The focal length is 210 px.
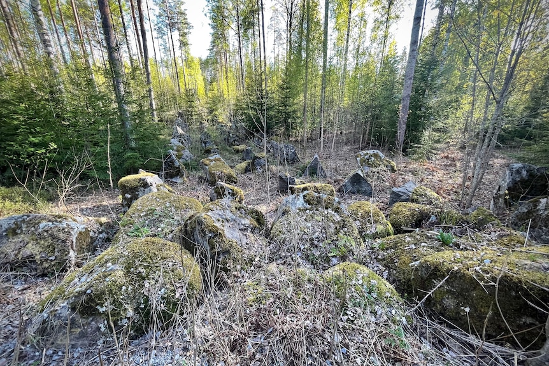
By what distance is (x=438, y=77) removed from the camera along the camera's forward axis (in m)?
7.68

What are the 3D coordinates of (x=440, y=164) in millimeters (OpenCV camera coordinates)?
(5959, -663, 7480)

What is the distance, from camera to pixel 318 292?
1.96 meters

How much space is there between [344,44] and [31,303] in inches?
632

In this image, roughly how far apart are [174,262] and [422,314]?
248 centimetres

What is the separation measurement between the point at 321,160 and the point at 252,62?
15.3 meters

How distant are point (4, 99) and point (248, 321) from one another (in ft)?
24.2

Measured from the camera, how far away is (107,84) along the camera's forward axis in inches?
233

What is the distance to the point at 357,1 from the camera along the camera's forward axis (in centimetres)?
1118

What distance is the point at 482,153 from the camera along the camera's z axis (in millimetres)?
3768

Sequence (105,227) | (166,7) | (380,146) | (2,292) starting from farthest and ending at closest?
(166,7) > (380,146) > (105,227) > (2,292)

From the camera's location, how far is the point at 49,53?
249 inches

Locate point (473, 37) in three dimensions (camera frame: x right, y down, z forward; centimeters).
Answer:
(352, -257, 368)

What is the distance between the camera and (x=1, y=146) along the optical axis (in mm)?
4711

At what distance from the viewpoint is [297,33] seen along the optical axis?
12.1 metres

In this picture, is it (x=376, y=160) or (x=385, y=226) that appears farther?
(x=376, y=160)

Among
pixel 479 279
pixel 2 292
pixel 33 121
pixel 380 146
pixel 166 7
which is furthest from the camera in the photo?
pixel 166 7

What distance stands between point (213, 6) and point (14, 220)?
59.7 feet

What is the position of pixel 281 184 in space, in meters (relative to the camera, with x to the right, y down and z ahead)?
(0.19, 0.04, 5.76)

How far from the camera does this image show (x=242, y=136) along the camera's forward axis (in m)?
12.6

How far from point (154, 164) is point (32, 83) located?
3262 mm

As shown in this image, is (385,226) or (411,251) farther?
(385,226)

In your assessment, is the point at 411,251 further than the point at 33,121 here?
No
